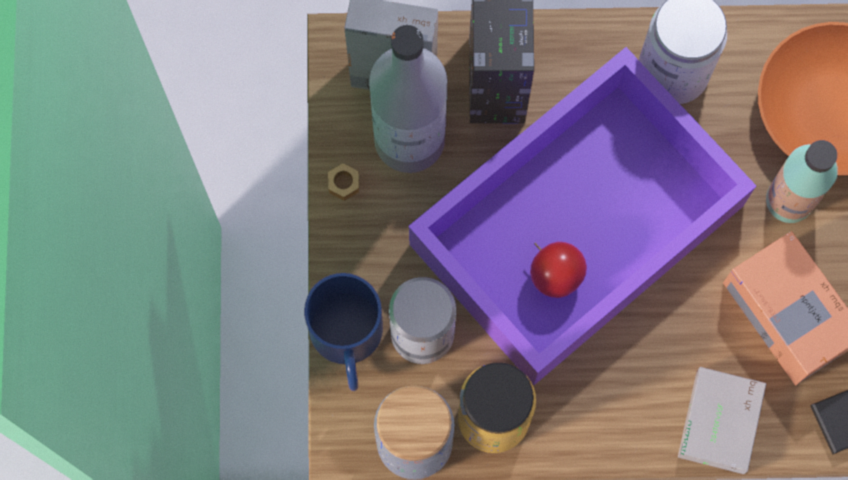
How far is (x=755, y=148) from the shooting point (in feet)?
6.473

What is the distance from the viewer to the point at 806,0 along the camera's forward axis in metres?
3.023

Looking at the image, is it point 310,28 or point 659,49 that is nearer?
point 659,49

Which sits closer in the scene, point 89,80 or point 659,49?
point 89,80

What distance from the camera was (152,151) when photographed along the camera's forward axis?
2.167 meters

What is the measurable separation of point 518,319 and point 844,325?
13.16 inches

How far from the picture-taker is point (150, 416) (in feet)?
6.919

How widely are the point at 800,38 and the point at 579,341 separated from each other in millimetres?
414

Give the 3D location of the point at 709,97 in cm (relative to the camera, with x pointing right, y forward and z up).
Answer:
(31.0, 198.7, 15.5)

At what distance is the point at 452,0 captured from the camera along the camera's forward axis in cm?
302.2

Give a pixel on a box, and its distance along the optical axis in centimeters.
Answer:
(722, 420), 187.3 centimeters

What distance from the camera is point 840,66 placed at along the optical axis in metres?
1.990

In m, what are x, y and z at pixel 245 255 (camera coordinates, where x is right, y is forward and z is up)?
(-0.284, 2.914, -0.025)

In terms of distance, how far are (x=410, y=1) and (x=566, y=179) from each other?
112.5 cm

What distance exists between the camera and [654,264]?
186.4 cm

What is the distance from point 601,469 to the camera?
188.6 cm

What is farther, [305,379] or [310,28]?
[305,379]

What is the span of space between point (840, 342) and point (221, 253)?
1298 mm
